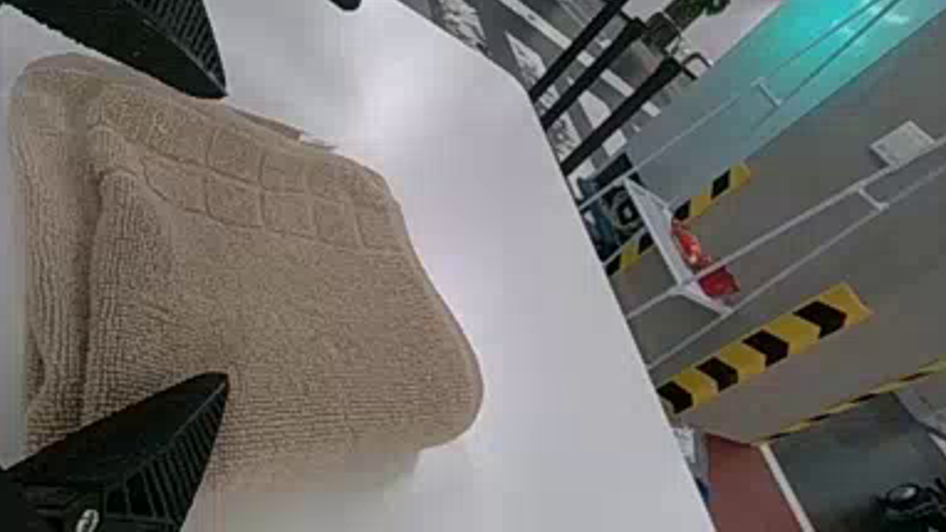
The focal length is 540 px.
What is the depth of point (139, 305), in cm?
21.2
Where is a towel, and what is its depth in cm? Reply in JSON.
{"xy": [224, 261], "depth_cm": 25.2}
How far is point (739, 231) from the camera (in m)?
2.013
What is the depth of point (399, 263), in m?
0.323
